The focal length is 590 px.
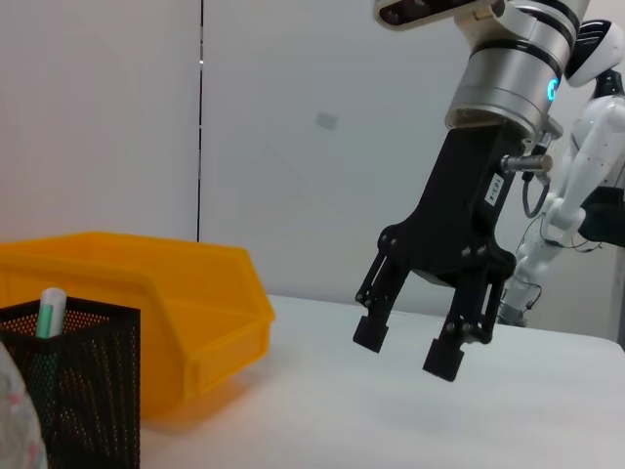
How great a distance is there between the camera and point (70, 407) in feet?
1.060

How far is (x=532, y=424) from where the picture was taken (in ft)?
1.597

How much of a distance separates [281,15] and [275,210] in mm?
274

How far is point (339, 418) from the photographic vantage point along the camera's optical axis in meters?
0.479

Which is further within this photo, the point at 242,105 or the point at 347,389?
the point at 242,105

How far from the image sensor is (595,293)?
7.666 feet

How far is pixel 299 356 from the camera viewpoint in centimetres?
62.3

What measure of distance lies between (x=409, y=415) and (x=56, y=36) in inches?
19.94

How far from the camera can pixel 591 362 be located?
2.122 feet

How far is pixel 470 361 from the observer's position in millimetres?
637

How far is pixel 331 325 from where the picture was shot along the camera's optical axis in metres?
0.741

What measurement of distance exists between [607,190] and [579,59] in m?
0.445

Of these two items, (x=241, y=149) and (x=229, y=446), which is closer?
(x=229, y=446)

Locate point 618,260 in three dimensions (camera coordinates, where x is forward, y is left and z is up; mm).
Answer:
(2290, -1190, -90)

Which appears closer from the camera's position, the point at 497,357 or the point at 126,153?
the point at 497,357

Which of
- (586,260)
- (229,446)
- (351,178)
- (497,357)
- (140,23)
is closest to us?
(229,446)

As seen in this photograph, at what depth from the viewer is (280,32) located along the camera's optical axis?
2.748ft

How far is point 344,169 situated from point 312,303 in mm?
197

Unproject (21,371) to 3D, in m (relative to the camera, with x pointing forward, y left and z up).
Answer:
(0.312, 0.147, -0.070)

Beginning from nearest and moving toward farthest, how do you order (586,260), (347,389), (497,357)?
1. (347,389)
2. (497,357)
3. (586,260)

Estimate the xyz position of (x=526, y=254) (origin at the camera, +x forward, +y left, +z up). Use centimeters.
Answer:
(189.1, -69.7, -5.6)

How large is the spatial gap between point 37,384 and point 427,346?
1.513ft

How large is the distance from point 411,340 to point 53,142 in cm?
45.1
